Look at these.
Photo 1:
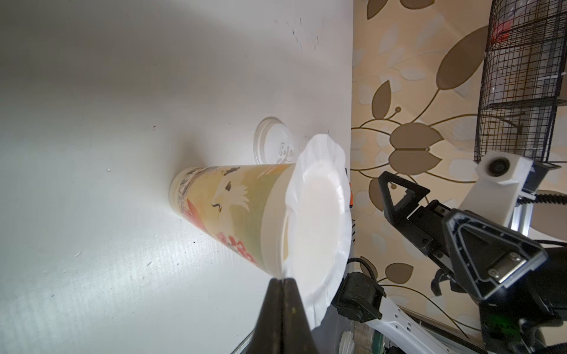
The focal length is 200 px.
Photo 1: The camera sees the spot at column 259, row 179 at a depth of 13.0 centimetres.
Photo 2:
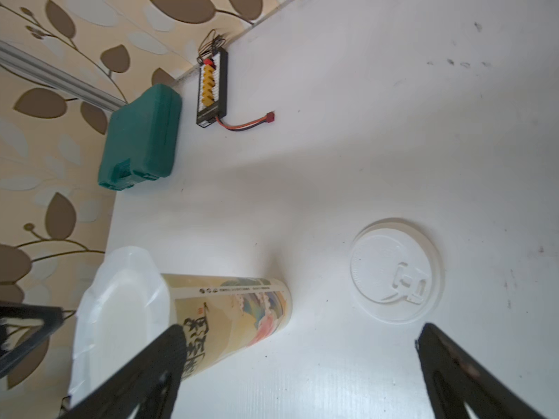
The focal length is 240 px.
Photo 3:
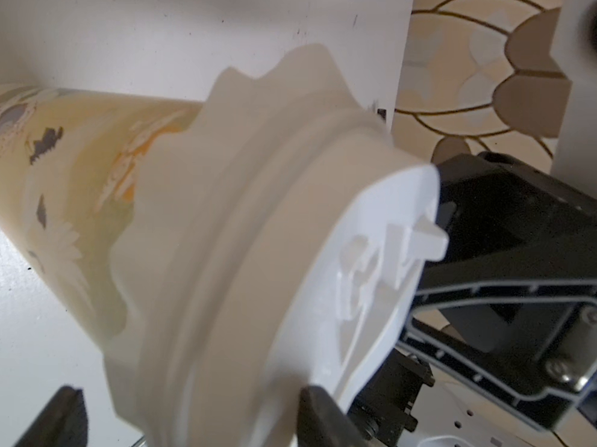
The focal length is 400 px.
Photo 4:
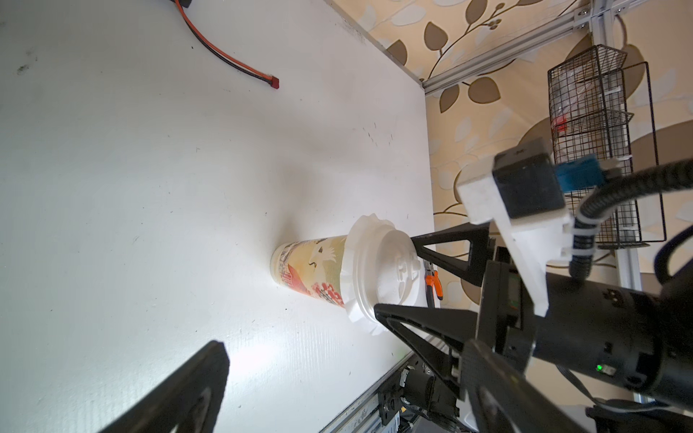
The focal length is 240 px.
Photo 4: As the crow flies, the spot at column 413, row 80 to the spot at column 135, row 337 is 78.8 centimetres.
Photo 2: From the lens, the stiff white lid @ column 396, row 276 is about 22.4 centimetres away.
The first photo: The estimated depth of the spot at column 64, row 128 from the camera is 15.0 centimetres.
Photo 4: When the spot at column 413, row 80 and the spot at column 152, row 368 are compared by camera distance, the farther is the spot at column 413, row 80.
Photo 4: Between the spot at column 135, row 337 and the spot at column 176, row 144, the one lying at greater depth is the spot at column 176, row 144.
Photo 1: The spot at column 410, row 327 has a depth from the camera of 41.2 centimetres.
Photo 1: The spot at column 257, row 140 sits 31.2 centimetres from the camera.
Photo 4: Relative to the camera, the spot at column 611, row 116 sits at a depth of 49.7 centimetres.
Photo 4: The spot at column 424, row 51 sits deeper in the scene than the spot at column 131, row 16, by 41.2 centimetres.
